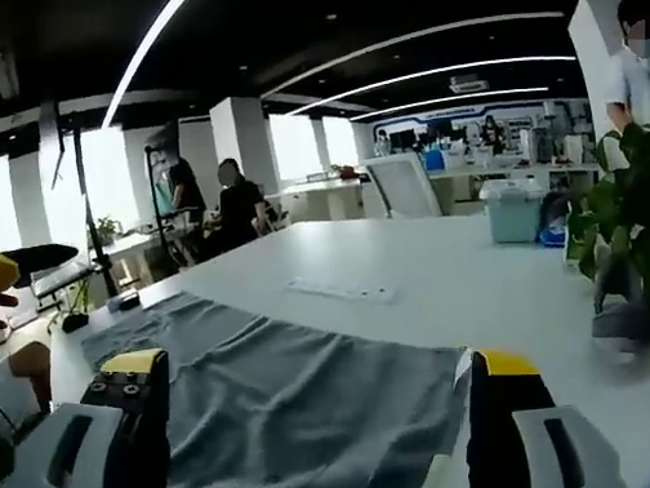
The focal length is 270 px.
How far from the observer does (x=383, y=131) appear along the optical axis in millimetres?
5564

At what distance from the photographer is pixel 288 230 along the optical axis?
123.5 cm

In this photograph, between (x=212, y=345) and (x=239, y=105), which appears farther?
(x=239, y=105)

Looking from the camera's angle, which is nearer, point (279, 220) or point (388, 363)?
point (388, 363)

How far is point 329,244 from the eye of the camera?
0.895m

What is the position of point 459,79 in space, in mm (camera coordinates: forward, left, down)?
(4745, -3072, -3618)

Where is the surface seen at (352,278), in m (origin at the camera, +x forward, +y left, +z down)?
(0.598, -0.061, 0.075)

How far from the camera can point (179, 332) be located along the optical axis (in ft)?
1.507

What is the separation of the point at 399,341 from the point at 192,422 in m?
0.290

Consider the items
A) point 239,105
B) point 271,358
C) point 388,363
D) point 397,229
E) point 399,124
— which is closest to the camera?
point 388,363

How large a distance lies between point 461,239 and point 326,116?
5711mm

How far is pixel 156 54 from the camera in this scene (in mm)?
2175

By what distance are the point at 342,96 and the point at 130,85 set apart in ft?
13.521

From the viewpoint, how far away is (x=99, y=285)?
5.393ft

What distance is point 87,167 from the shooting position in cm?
290.0

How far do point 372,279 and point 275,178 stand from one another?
4.344m

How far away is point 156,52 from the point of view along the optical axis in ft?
6.960

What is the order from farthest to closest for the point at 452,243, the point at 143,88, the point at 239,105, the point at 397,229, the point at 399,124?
the point at 399,124 → the point at 239,105 → the point at 143,88 → the point at 397,229 → the point at 452,243

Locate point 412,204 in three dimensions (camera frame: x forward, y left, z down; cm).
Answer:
(124.1, -41.3, -18.4)

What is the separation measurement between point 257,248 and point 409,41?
388.5 centimetres

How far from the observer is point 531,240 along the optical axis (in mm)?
541

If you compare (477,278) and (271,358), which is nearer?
(271,358)

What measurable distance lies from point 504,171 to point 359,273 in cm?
228.4
